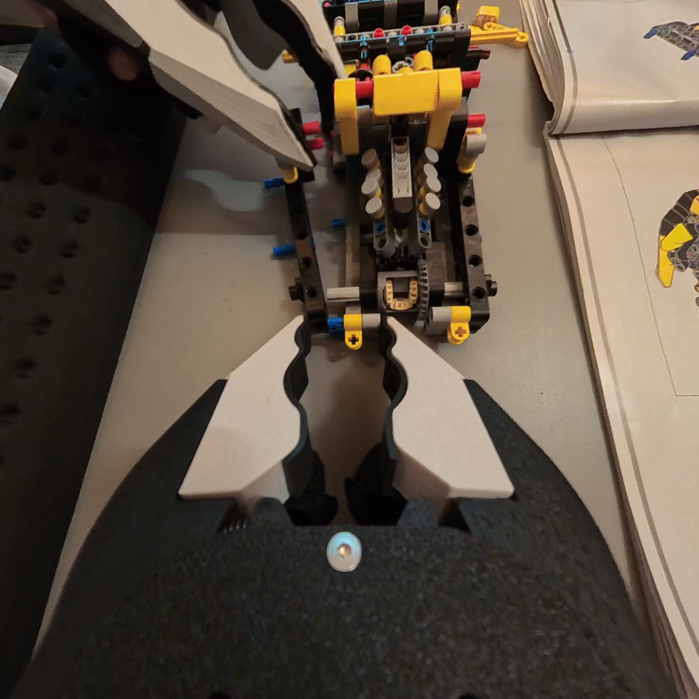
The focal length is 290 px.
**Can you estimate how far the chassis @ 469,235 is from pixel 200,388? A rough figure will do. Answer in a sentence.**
I get 6 in.

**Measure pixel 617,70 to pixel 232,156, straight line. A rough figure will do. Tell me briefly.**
approx 9 in

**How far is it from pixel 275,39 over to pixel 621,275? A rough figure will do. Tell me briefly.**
8 in or so.

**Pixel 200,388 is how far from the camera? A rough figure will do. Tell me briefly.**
6 in, roughly.

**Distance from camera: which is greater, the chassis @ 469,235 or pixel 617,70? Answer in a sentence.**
It would be pixel 617,70.

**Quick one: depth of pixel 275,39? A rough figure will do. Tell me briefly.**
Maybe 5 in.

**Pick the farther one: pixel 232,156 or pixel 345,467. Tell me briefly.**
Looks like pixel 232,156.

